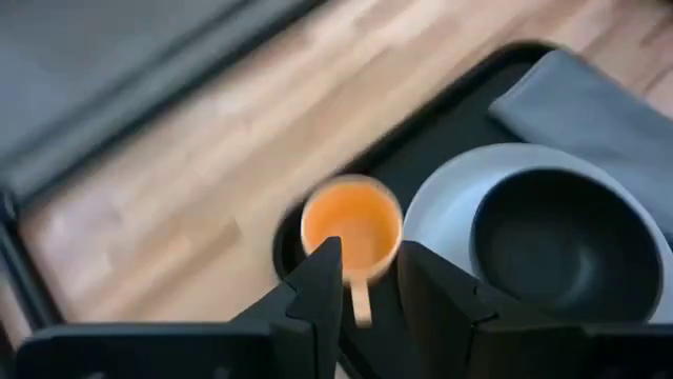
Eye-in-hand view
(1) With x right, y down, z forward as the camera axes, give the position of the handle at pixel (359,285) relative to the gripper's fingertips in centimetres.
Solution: (0.6, 5.9, 17.6)
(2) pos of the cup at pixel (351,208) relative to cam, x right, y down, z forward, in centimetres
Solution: (1.2, 1.6, 34.0)
